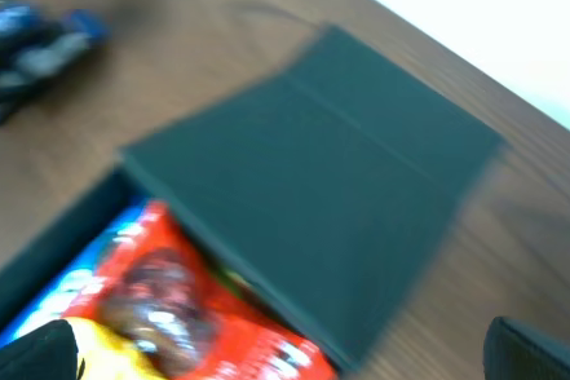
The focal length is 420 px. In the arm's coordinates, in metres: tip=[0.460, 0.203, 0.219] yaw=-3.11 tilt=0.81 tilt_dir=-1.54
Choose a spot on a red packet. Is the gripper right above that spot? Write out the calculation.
Red packet: at (250, 374)
Spot straight below the gripper: (275, 362)
Offset right in the picture: about -0.015 m
Offset up in the picture: about -0.007 m
Picture right, in the arm's axes = (cos(yaw), sin(yaw)) = (cos(-3.11), sin(-3.11)) = (-1.000, -0.032)
Picture up, in the arm's axes = (-sin(yaw), cos(yaw)) = (0.032, -1.000)
Move = offset right * picture right + offset up * picture up = -0.015 * (-1.000, -0.032) + (-0.007) * (0.032, -1.000) = (0.015, 0.007) m
Target = tip + move = (0.460, 0.203) + (0.015, 0.007) = (0.475, 0.210) m
Length of the move = sqrt(0.015^2 + 0.007^2) = 0.017 m
Lined up (within 0.02 m)? 0.017 < 0.02, so yes
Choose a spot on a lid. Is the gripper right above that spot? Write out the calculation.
Lid: at (313, 175)
Spot straight below the gripper: (275, 362)
Offset right in the picture: about 0.028 m
Offset up in the picture: about 0.133 m
Picture right, in the arm's axes = (cos(yaw), sin(yaw)) = (cos(-3.11), sin(-3.11)) = (-1.000, -0.032)
Picture up, in the arm's axes = (-sin(yaw), cos(yaw)) = (0.032, -1.000)
Move = offset right * picture right + offset up * picture up = 0.028 * (-1.000, -0.032) + 0.133 * (0.032, -1.000) = (-0.024, -0.134) m
Target = tip + move = (0.460, 0.203) + (-0.024, -0.134) = (0.436, 0.069) m
Length of the move = sqrt((-0.024)^2 + (-0.134)^2) = 0.136 m
Lined up (within 0.02 m)? 0.136 >= 0.02, so no
